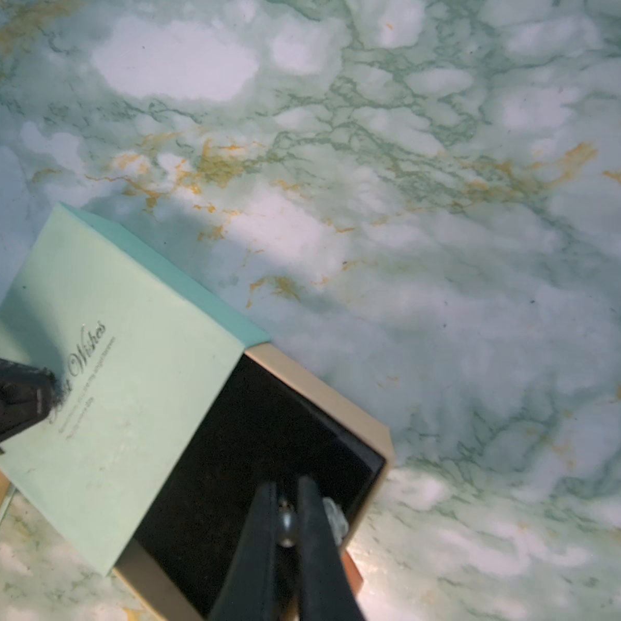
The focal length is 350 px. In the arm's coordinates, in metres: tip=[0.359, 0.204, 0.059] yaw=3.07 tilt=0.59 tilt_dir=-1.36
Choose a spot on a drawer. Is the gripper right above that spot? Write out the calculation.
Drawer: at (241, 457)
Going straight down, the gripper lands at: (295, 450)
Error right in the image ~ -0.013 m
Error up in the image ~ 0.006 m, ignoring height (the point only appears below the landing spot because of the viewpoint)
Image right, in the arm's axes = (cos(yaw), sin(yaw)) = (cos(3.07), sin(3.07)) = (-0.997, 0.072)
Image up, in the arm's axes = (-sin(yaw), cos(yaw)) = (-0.072, -0.997)
Move = error right * image right + error up * image up = -0.013 * (-0.997, 0.072) + 0.006 * (-0.072, -0.997) = (0.013, -0.007) m
Goal = tip + move = (0.359, 0.204) + (0.013, -0.007) = (0.372, 0.197) m
Distance to move = sqrt(0.013**2 + (-0.007)**2) = 0.015 m
Lined up (within 0.02 m)? 0.015 < 0.02, so yes
